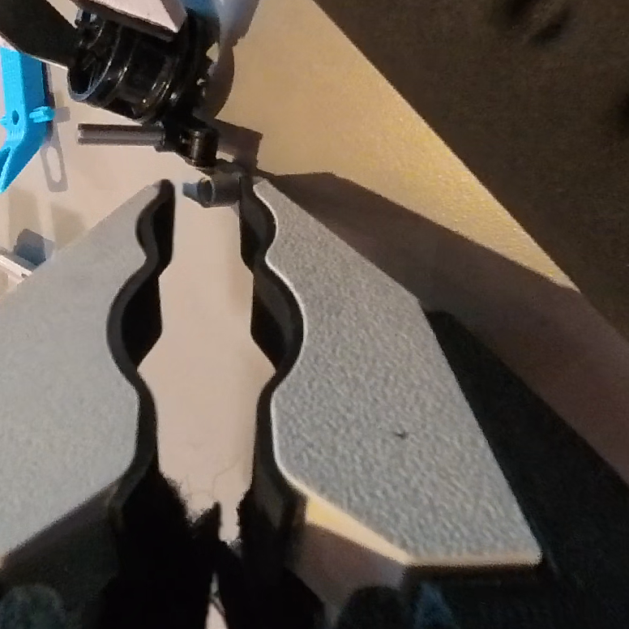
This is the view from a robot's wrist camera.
(1) In terms of depth, which comes first from the camera: pixel column 297, row 438 or pixel column 17, row 127?
Solution: pixel column 297, row 438
(2) What distance is pixel column 188, row 97 from the camera at?
Solution: 15cm
(3) Say the depth of pixel column 401, row 578.
Solution: 7cm
(4) How far is it from pixel column 188, row 97 over to pixel column 297, row 438?
Solution: 10cm
